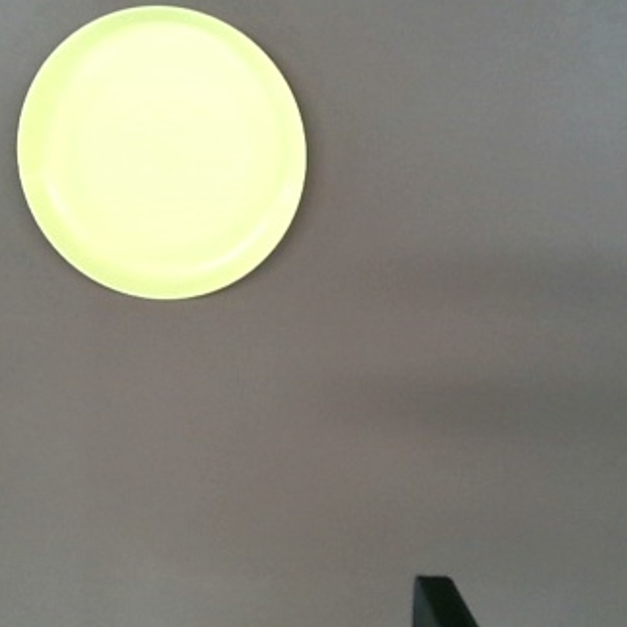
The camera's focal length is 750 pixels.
Measure how far the yellow plate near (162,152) is from the gripper's fingertips. Answer in centimetres. No need to be exact. Distance from the fingertips to the yellow plate: 38 cm.
